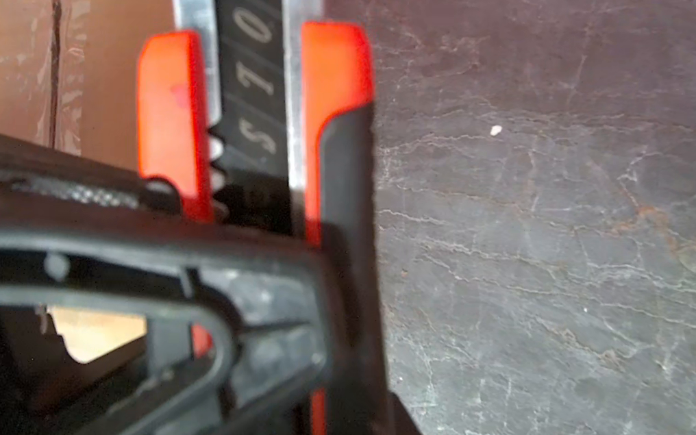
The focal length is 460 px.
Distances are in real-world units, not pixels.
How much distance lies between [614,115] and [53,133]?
315 millimetres

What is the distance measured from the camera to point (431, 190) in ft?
1.027

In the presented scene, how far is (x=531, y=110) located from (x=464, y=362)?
0.504 ft

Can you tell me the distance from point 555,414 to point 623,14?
0.234 m

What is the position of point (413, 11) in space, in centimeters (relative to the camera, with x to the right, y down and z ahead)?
(4.3, -13.4, 31.9)

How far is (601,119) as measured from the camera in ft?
1.028

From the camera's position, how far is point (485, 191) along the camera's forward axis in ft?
1.026

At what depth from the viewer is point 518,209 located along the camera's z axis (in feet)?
1.023

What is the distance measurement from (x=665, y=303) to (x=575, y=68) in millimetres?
139

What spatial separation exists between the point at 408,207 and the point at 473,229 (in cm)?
4.1

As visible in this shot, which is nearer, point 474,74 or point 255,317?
point 255,317

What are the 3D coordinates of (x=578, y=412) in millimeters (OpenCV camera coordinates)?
(128, 102, 306)

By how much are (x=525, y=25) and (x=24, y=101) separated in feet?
0.976

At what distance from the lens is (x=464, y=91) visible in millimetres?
316

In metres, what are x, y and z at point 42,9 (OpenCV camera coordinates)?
(-0.118, -0.075, 0.155)

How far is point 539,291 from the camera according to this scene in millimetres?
310

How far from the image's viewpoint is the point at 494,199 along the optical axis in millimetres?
312

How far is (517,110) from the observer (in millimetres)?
314

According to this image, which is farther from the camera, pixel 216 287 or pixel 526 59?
pixel 526 59

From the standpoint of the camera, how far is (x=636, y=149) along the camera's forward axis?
0.312m

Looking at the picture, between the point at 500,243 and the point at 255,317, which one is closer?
the point at 255,317
